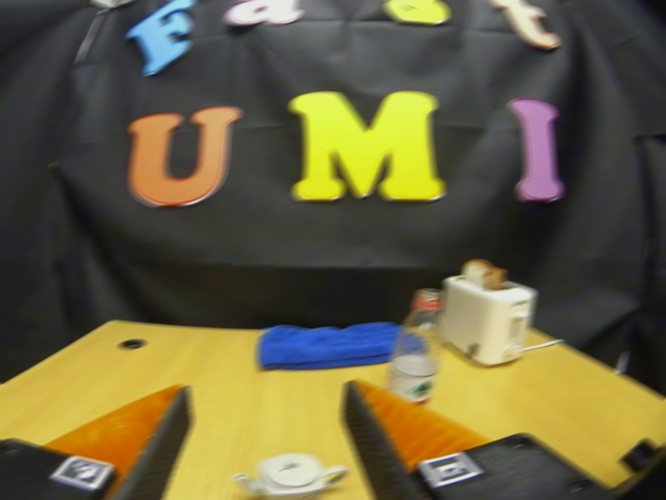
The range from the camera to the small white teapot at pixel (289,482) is 19.7cm.
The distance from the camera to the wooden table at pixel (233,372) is 51.0cm.
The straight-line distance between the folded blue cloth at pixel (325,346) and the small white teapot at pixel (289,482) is 39.3cm.
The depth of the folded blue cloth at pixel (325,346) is 59.0cm.
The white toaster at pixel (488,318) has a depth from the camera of 53.4cm.
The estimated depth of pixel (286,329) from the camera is 65.6cm.
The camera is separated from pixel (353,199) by 71.3cm.
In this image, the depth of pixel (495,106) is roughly 69.2cm.
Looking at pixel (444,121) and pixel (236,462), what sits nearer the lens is pixel (236,462).
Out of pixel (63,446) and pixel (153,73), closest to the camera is pixel (63,446).
